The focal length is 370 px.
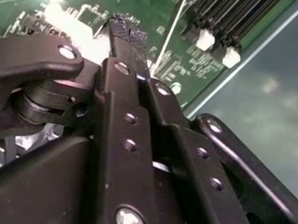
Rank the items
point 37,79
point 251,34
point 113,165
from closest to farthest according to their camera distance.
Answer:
point 113,165, point 37,79, point 251,34

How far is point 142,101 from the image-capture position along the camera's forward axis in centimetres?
12.4

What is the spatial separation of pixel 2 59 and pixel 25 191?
0.128 ft

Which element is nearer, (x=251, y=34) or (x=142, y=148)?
(x=142, y=148)

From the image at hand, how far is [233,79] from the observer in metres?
0.238

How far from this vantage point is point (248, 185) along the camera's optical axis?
0.112 m

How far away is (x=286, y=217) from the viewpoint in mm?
103

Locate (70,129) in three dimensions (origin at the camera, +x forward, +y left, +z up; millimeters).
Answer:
(117, 25, -5)

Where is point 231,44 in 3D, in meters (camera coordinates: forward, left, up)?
(0.221, -0.047, 0.039)

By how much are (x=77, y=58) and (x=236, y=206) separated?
0.197 ft

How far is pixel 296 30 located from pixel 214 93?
2.39 inches

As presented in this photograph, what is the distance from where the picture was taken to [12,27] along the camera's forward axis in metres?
0.205

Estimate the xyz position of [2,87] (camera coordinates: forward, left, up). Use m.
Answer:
(0.090, 0.037, 0.006)

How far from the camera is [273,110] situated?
0.667ft

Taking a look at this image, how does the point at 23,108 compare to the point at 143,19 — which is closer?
the point at 23,108

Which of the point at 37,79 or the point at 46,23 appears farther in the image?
the point at 46,23

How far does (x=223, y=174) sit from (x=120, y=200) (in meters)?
0.036

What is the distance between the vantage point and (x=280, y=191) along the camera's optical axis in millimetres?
111

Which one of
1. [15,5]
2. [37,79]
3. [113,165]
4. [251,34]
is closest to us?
[113,165]

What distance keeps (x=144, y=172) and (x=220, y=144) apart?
0.044m

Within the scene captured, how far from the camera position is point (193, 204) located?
8.5 centimetres

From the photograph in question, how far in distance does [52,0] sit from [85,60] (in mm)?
92

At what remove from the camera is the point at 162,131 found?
0.354 ft
